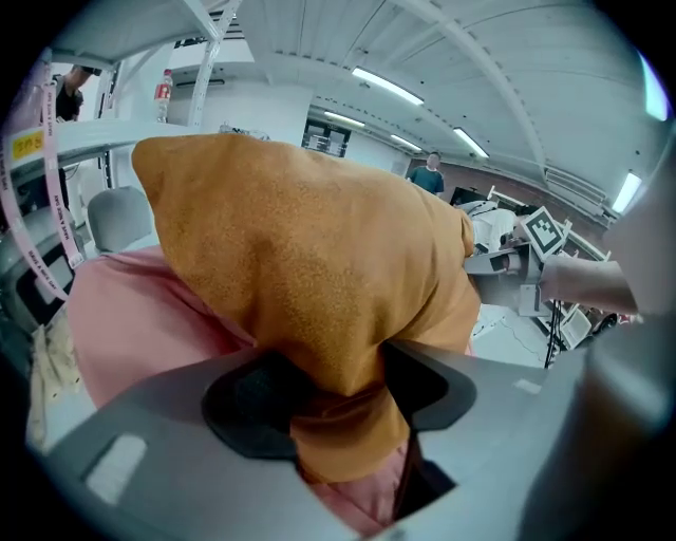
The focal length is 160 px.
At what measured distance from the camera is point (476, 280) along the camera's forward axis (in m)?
0.203
